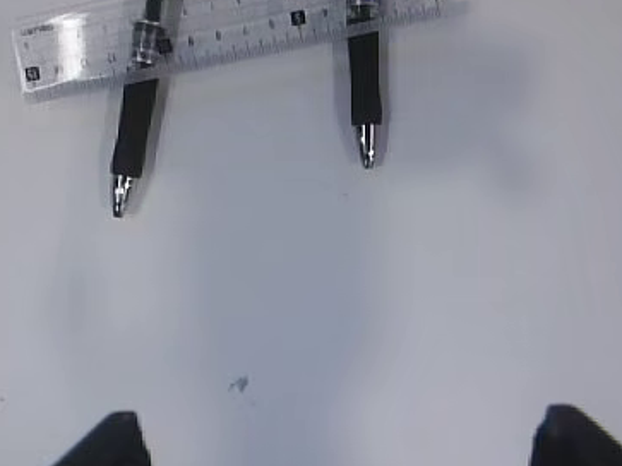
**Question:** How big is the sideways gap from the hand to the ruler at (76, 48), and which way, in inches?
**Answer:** Left: 3.5 inches

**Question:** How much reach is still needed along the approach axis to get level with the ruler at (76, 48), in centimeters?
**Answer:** 21.7 centimeters

